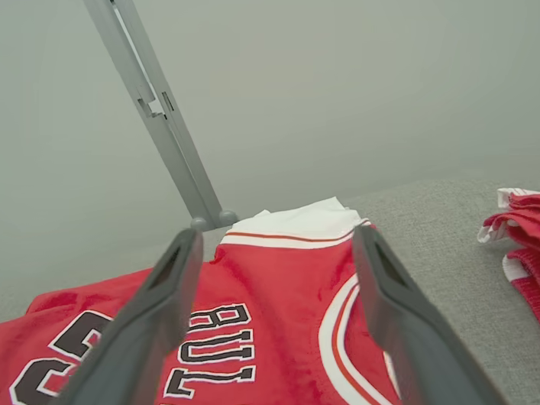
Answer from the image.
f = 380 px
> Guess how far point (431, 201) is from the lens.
386 mm, roughly.
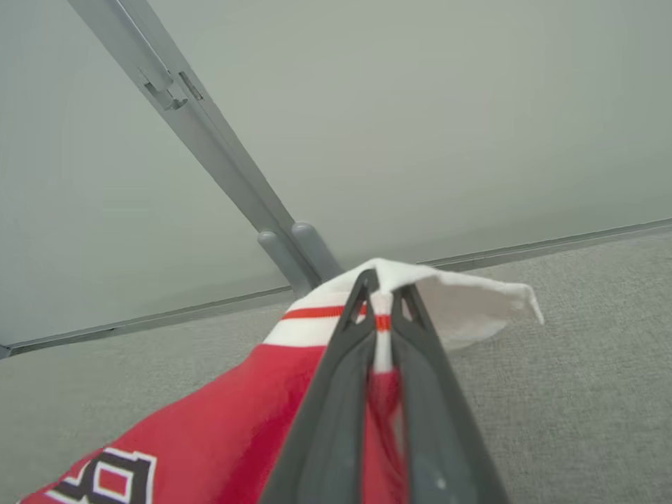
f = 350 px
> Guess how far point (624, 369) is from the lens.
180 mm, roughly.
